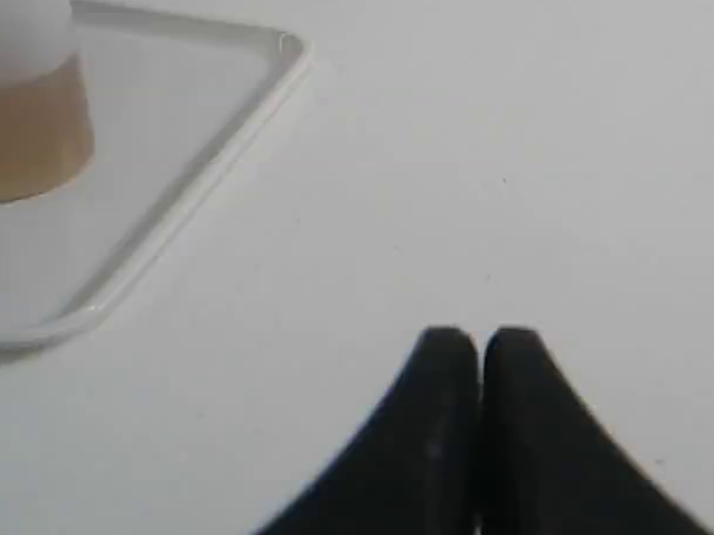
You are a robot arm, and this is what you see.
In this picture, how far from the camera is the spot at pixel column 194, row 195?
Looks like 462 mm.
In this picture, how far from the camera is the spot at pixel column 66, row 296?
Looks like 411 mm.
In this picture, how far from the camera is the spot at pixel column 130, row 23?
Looks like 597 mm.
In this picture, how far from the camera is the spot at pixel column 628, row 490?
Looks like 82 mm.
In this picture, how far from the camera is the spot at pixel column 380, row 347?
Looks like 391 mm.
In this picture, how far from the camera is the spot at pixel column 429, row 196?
Looks like 471 mm.
